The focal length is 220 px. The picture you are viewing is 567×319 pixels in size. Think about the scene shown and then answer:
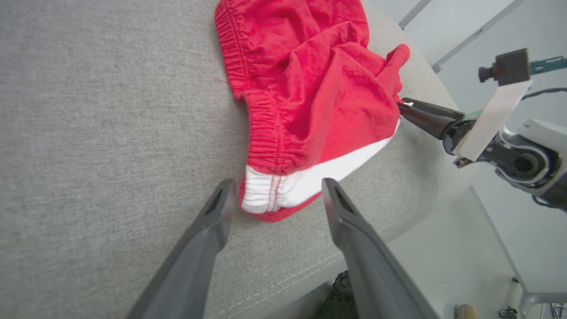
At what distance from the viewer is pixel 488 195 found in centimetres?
113.9

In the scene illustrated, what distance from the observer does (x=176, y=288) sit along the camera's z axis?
60mm

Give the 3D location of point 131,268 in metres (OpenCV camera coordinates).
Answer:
(-0.074, 0.049, 0.105)

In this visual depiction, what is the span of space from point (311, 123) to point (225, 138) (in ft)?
0.204

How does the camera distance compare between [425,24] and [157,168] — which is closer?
[157,168]

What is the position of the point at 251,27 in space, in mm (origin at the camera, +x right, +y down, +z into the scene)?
(-25, -113, 171)

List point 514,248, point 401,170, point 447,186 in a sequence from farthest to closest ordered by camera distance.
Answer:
point 514,248
point 447,186
point 401,170

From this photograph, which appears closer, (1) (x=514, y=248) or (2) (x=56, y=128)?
(2) (x=56, y=128)

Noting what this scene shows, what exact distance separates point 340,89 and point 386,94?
0.059m

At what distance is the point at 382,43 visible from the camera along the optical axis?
1.322ft

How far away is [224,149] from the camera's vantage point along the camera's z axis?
151 millimetres

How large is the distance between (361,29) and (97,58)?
10.29 inches

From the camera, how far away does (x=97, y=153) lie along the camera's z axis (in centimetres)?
11.1

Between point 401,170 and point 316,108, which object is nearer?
point 316,108

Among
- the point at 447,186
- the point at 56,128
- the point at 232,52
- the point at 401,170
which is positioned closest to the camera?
the point at 56,128

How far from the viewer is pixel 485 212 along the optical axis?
1189 millimetres

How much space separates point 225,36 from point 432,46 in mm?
1501

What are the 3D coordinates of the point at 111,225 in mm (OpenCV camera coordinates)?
(-85, 28, 106)

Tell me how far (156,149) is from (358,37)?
0.231 m

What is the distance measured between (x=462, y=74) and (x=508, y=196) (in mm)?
664

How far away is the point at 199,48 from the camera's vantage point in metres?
0.166

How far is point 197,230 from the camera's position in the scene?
0.077 meters

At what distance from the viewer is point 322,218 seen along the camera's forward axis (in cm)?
17.7
